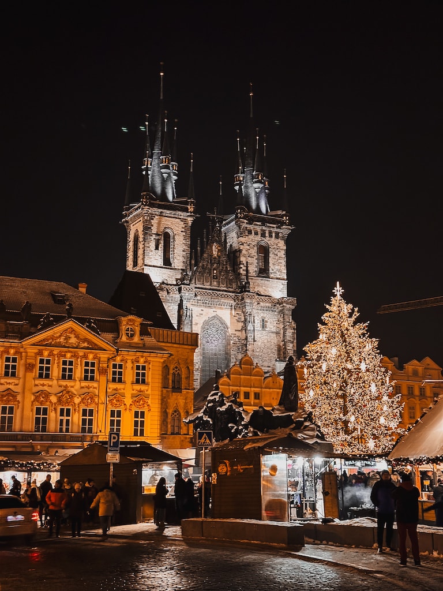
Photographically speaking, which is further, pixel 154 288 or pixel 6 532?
pixel 154 288

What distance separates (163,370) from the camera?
4688cm

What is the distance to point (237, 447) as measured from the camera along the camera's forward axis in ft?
57.0

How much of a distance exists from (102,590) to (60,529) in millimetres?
12290

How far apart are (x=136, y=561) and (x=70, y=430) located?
2721 centimetres

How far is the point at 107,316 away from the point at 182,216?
27.7m

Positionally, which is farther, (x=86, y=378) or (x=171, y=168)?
(x=171, y=168)

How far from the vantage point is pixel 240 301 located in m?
68.6

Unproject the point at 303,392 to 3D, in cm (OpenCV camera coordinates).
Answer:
(614, 727, 5803)

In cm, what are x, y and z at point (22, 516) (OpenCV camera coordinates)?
(-424, 471, 1641)

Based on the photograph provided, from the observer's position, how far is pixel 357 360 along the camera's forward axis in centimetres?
3145

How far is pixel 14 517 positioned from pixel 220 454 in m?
4.69

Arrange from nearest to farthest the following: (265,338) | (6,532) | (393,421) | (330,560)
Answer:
(330,560) < (6,532) < (393,421) < (265,338)

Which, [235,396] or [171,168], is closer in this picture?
[235,396]

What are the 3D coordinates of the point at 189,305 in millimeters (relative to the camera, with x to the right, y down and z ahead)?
(-2719, 857, 65500)

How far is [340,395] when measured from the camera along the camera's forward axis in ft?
104

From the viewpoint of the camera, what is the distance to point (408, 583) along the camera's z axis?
10.4 meters

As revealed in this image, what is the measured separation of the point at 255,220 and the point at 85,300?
1254 inches

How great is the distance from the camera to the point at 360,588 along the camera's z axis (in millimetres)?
9969

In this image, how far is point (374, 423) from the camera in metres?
31.2

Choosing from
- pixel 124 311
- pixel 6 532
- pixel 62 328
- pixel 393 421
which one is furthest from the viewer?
pixel 124 311

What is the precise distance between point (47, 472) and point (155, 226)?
37.8 m

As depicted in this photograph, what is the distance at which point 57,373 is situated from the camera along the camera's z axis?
130ft
